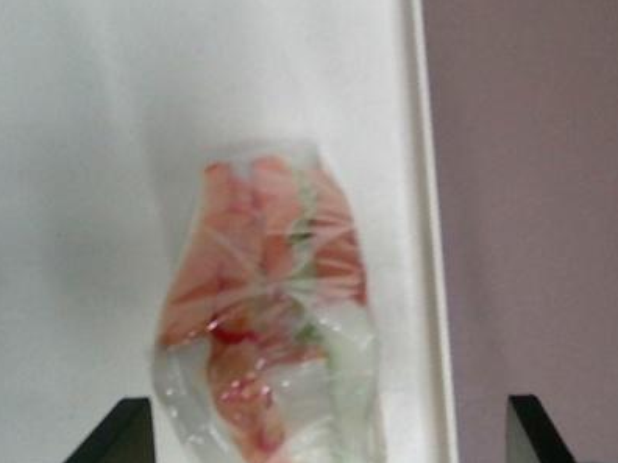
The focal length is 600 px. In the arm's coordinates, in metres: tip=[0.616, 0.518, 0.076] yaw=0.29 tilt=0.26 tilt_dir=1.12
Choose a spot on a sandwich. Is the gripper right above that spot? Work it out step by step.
Sandwich: at (270, 351)
Where the gripper would land: (326, 378)
Gap right in the image ≈ -0.017 m
Gap up in the image ≈ 0.009 m
Image right, in the arm's axes = (cos(yaw), sin(yaw)) = (cos(0.29), sin(0.29)) = (0.958, 0.286)
Image up, in the arm's axes = (-sin(yaw), cos(yaw)) = (-0.286, 0.958)
Move = gap right · image right + gap up · image up = -0.017 · (0.958, 0.286) + 0.009 · (-0.286, 0.958) = (-0.019, 0.004) m
Goal = tip + move = (0.616, 0.518) + (-0.019, 0.004) = (0.597, 0.522) m
Distance to move = √((-0.019)² + 0.004²) = 0.019 m
Lined up (within 0.02 m)? 0.019 < 0.02, so yes
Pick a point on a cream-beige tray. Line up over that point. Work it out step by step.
Cream-beige tray: at (55, 8)
Where the gripper would land: (326, 378)
Gap right in the image ≈ -0.094 m
Gap up in the image ≈ 0.128 m
Image right, in the arm's axes = (cos(yaw), sin(yaw)) = (cos(0.29), sin(0.29)) = (0.958, 0.286)
Image up, in the arm's axes = (-sin(yaw), cos(yaw)) = (-0.286, 0.958)
Move = gap right · image right + gap up · image up = -0.094 · (0.958, 0.286) + 0.128 · (-0.286, 0.958) = (-0.127, 0.096) m
Goal = tip + move = (0.616, 0.518) + (-0.127, 0.096) = (0.489, 0.614) m
Distance to move = √((-0.127)² + 0.096²) = 0.159 m
Lined up before moving (within 0.02 m)? 0.159 ≥ 0.02, so no
